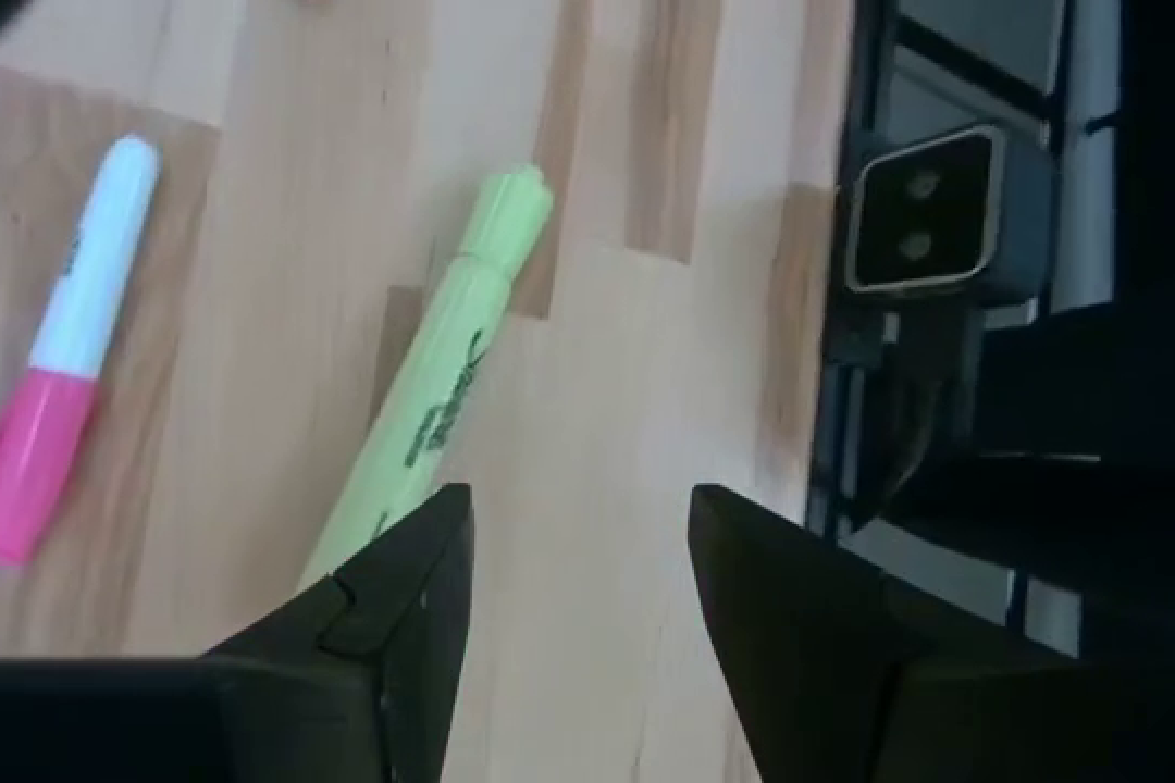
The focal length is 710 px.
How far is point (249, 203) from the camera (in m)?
0.159
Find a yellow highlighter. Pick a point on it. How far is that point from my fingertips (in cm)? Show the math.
Where the fingertips would meet: at (590, 521), depth ≈ 11.0 cm
Yellow highlighter: at (440, 396), depth ≈ 15.9 cm
Forward = object depth - fingertip depth = 15.9 - 11.0 = 4.9 cm
Right of the fingertips ≈ -2.9 cm
Down from the fingertips ≈ -1.9 cm
Total distance = sqrt(forward^2 + right^2 + down^2) = sqrt(4.9^2 + (-2.9)^2 + (-1.9)^2) = 6.0 cm
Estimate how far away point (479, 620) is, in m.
0.178
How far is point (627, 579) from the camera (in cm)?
19.6
